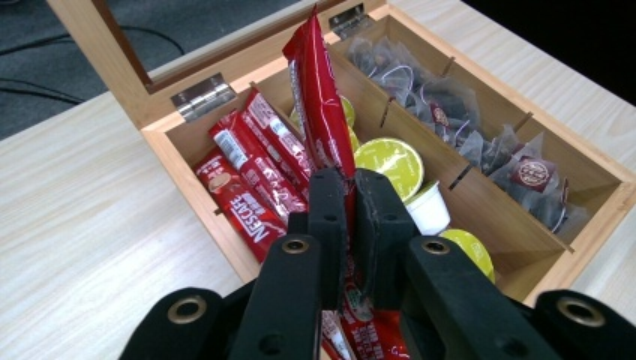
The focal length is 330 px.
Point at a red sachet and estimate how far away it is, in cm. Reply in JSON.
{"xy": [258, 227], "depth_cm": 16.3}
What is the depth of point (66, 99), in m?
1.12
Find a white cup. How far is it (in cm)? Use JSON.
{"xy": [426, 209], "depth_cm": 21.4}
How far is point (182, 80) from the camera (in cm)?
21.2
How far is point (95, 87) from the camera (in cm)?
115.3
